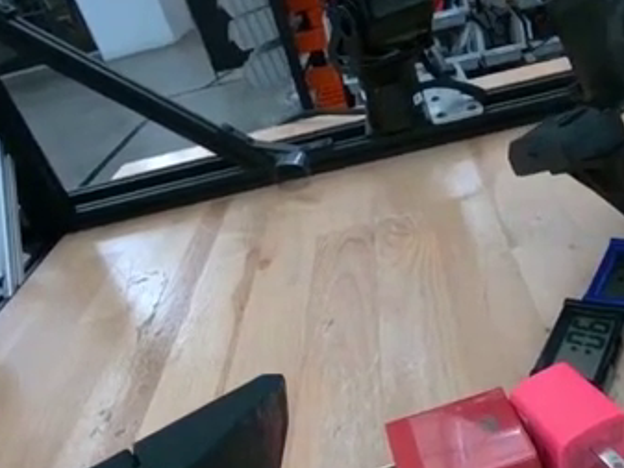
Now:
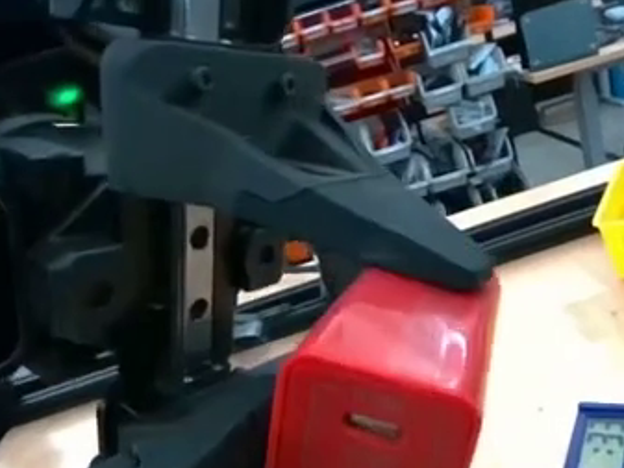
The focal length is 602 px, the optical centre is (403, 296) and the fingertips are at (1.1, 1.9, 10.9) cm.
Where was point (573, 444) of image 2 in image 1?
[599, 273]
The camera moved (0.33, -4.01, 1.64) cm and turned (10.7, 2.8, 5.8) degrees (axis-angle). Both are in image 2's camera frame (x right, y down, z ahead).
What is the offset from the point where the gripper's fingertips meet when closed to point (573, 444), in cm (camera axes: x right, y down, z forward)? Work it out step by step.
In image 1: (599, 273)
Lens distortion: small
Corrected for the turn = (599, 273) rotated by (-10.7, -2.8, -5.8) degrees = (571, 367)
Parallax in y = 367 - 444 = -77 px
Pixels from centre = 367 - 296 = 71 px
Depth = (focal length · move down - pixels from centre · move ahead) / parallax = (602 · (-4.01) - 71 · 1.64) / (-77) = (-2414.02 - 116.44) / (-77) = -2530.46 / (-77) = 32.9 cm
Right of the camera = (x - centre x) · depth / focal length = (573 - 403) · 32.9 / 602 = 9.3 cm
Down from the camera = (y - centre y) · depth / focal length = (444 - 296) · 32.9 / 602 = 8.1 cm
From the fingertips = (right, down, depth) - fingertips = (9.3, 8.1, 32.9) - (1.1, 1.9, 10.9) = (8.2, 6.2, 22.0) cm
Would closing now pinch that exact spot? no
